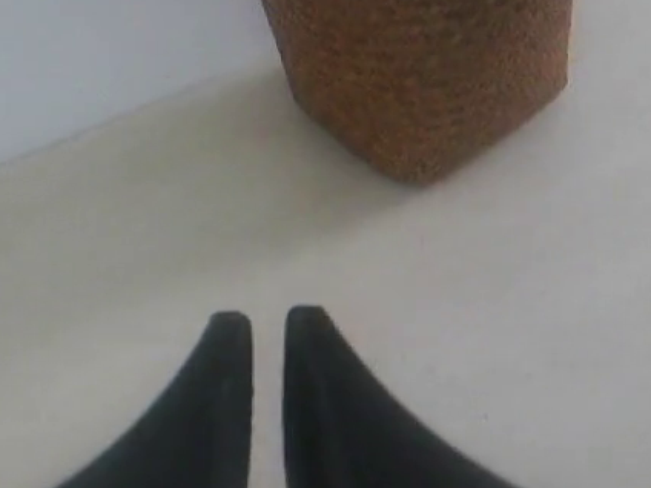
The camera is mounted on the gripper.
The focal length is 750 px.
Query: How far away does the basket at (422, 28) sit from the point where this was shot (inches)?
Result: about 16.9 inches
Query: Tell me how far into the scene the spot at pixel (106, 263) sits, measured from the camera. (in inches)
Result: about 20.8 inches
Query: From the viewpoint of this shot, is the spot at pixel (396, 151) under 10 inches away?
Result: no
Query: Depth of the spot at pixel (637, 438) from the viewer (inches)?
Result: about 15.9 inches
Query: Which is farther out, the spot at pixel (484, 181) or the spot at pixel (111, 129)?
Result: the spot at pixel (111, 129)
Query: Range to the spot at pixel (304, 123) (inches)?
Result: about 23.5 inches
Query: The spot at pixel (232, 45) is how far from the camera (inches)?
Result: about 25.0 inches
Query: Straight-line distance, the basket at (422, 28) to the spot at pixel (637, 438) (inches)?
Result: about 9.5 inches
